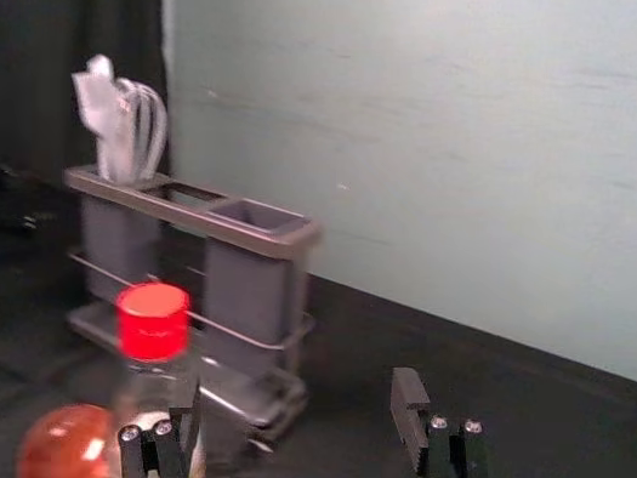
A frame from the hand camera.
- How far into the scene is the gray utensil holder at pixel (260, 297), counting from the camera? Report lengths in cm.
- about 33.9 cm
